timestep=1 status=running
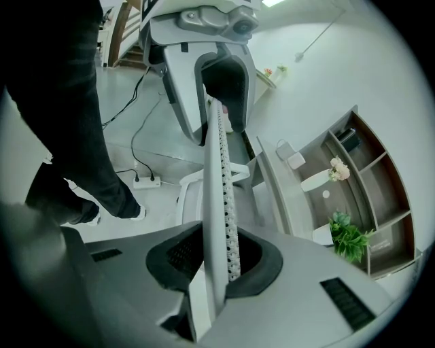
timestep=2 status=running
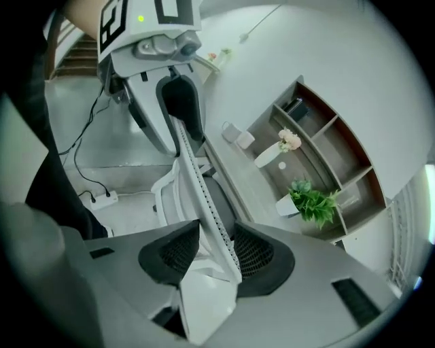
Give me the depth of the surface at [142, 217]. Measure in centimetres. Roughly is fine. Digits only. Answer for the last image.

64

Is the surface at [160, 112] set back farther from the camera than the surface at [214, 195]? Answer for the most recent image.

No.

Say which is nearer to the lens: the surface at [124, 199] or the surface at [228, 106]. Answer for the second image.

surface at [124, 199]

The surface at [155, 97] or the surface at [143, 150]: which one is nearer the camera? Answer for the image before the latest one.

surface at [143, 150]

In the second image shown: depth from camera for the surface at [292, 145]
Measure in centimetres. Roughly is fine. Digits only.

45

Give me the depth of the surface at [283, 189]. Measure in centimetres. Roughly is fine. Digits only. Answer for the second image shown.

62

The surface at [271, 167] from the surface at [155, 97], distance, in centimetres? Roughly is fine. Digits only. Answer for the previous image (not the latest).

137

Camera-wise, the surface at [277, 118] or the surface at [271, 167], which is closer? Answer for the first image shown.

surface at [271, 167]

